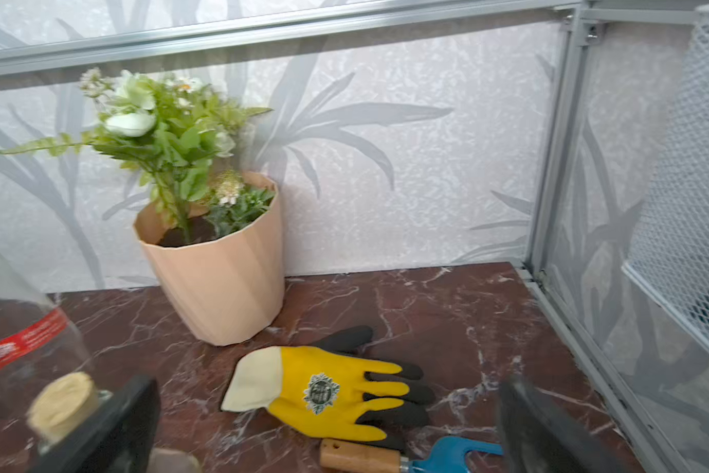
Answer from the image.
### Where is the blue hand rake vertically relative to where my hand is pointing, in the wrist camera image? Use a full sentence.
Measured in the wrist cam image, the blue hand rake's vertical distance from the end effector's aim line is 28.9cm down.

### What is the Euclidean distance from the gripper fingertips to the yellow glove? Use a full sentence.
The straight-line distance between the gripper tips and the yellow glove is 36.0cm.

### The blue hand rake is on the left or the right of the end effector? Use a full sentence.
In this image, the blue hand rake sits on the gripper's right.

